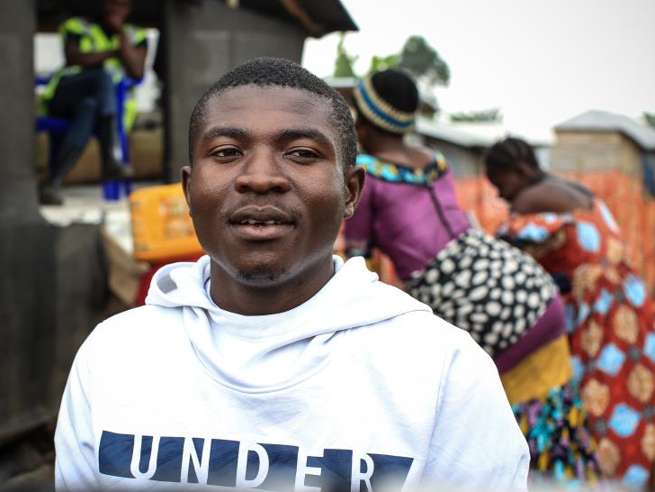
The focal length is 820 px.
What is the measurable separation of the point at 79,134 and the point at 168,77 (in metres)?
0.96

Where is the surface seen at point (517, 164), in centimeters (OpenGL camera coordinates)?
(92, 39, -402)

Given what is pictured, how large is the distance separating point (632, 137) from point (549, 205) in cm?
2706

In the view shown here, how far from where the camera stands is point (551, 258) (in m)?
3.75

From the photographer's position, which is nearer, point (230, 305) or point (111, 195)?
point (230, 305)

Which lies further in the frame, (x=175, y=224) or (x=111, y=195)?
(x=111, y=195)

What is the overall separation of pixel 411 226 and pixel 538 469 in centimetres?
97

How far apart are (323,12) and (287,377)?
748 centimetres

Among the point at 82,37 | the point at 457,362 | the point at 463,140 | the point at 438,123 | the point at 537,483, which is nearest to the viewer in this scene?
the point at 457,362

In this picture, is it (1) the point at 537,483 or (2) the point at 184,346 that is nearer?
(2) the point at 184,346

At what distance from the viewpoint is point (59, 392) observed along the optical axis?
190 inches

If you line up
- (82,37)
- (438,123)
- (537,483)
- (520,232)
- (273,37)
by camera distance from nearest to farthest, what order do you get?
(537,483) < (520,232) < (82,37) < (273,37) < (438,123)

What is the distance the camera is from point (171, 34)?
244 inches

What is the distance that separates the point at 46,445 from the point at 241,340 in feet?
12.8

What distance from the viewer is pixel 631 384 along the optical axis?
377 cm

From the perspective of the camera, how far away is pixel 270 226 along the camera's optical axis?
1269 millimetres

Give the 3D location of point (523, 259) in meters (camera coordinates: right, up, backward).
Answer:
(0.65, -0.05, -2.78)

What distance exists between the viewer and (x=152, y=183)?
7564 millimetres

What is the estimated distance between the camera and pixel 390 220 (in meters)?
2.81

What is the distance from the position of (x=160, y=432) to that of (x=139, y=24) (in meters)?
7.87

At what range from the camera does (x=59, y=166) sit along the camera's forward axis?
18.5ft

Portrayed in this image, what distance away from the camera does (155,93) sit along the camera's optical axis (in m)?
9.88

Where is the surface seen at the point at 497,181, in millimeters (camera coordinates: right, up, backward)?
(837, 316, -4094)
